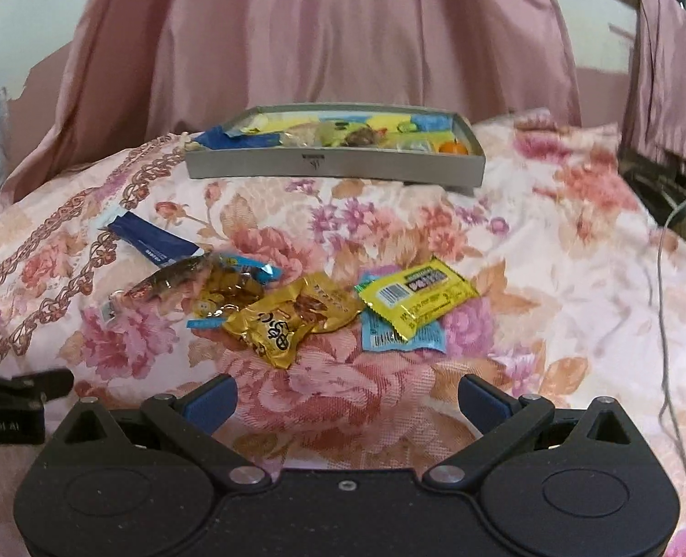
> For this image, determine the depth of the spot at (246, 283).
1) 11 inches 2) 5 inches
1)
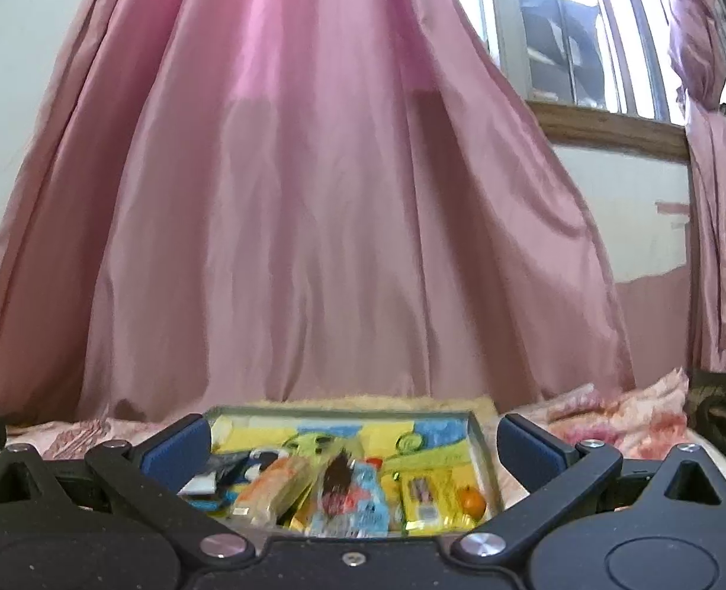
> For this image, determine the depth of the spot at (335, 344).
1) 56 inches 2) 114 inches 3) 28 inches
3)
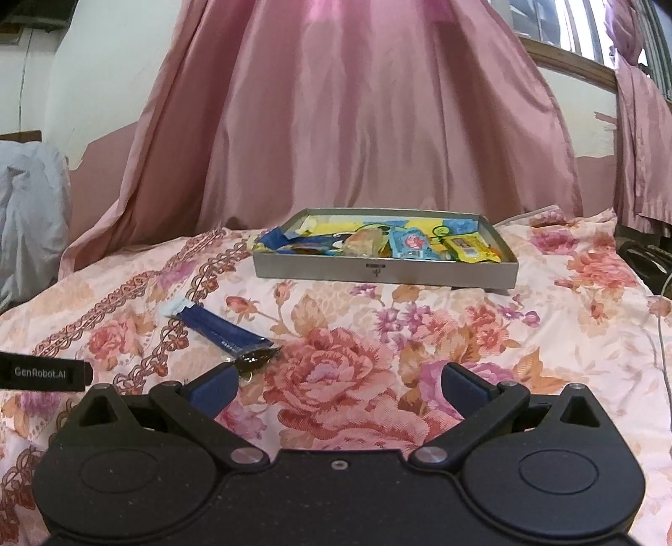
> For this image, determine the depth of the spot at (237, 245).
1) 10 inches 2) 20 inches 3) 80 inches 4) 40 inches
2)
